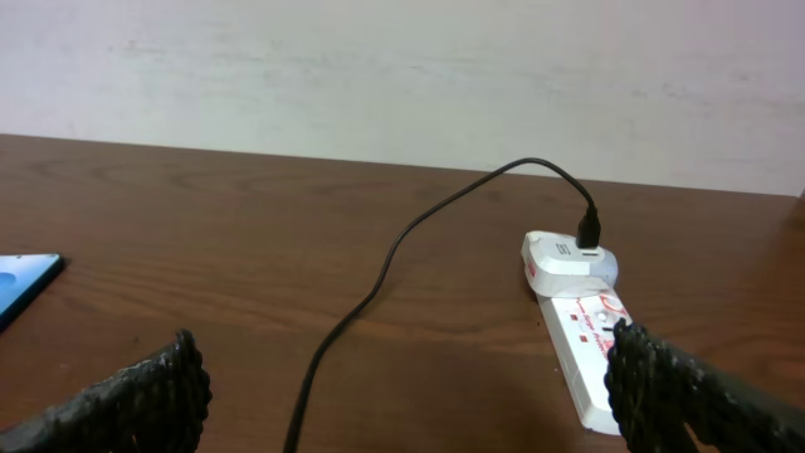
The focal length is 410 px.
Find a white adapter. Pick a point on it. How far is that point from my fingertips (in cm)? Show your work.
Where the fingertips would meet: pixel (397, 374), depth: about 9.5 cm
White adapter: pixel (571, 272), depth: about 32.4 cm
Ahead = object depth - fingertip depth = 32.4 - 9.5 = 22.9 cm
Right of the fingertips: about 13.8 cm
Down from the fingertips: about 0.3 cm
Total distance = sqrt(ahead^2 + right^2 + down^2) = sqrt(22.9^2 + 13.8^2 + 0.3^2) = 26.7 cm
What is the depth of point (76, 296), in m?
0.346
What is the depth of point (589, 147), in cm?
59.1
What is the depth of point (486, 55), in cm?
53.7
